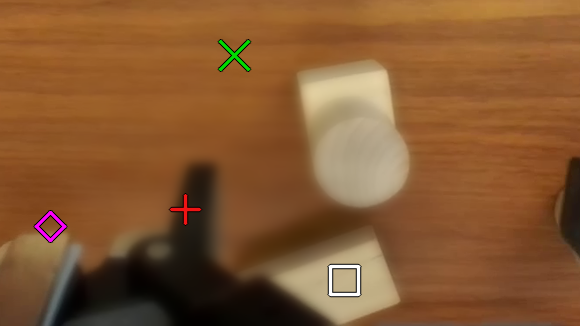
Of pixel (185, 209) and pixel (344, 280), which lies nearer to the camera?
Pixel (185, 209)
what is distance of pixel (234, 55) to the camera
9.6 inches
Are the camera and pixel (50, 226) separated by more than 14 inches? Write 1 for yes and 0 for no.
0
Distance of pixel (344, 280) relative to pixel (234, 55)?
3.8 inches
